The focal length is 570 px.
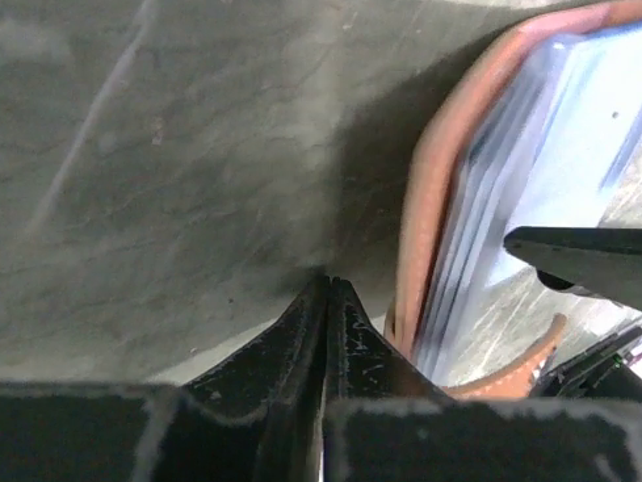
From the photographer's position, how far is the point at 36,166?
0.084m

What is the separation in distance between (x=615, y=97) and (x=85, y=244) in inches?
5.95

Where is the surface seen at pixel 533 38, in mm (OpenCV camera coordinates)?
(50, -48, 129)

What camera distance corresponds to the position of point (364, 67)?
0.110 meters

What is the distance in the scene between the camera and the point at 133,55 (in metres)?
0.082

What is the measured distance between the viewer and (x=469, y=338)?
257 mm

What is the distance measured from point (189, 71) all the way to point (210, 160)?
18 millimetres

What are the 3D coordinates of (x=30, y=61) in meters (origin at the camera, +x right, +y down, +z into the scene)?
(-0.038, -0.023, 0.074)

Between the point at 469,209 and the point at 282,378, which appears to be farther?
the point at 469,209

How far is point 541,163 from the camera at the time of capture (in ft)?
0.526

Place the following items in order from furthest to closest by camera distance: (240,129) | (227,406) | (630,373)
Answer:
(630,373) → (240,129) → (227,406)

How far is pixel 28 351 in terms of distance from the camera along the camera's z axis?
10.6cm

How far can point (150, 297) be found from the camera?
0.380 feet

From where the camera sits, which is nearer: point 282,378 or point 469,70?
point 282,378

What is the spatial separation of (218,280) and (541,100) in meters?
0.088

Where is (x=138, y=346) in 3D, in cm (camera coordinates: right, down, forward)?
(-3.9, 2.2, 12.3)

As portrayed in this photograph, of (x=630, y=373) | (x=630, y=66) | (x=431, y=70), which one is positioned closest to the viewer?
(x=431, y=70)

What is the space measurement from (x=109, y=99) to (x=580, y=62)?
0.371 feet

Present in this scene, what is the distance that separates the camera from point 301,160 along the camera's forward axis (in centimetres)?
11.7

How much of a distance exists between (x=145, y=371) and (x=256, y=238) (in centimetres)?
4.0

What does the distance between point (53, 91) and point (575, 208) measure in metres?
0.183

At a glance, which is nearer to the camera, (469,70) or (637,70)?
(469,70)

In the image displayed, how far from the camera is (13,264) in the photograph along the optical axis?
9.3 cm
